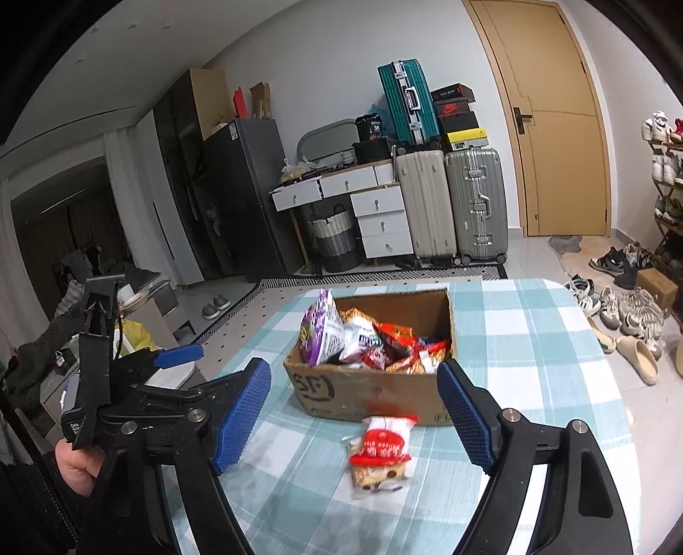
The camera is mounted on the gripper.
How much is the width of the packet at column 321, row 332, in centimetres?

About 5.7 centimetres, judging by the image.

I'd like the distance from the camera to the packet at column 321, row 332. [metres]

Looks like 0.318 metres.

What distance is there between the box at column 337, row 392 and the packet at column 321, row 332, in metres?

Just about 0.078 metres.

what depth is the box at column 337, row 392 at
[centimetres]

31.1 centimetres or so.

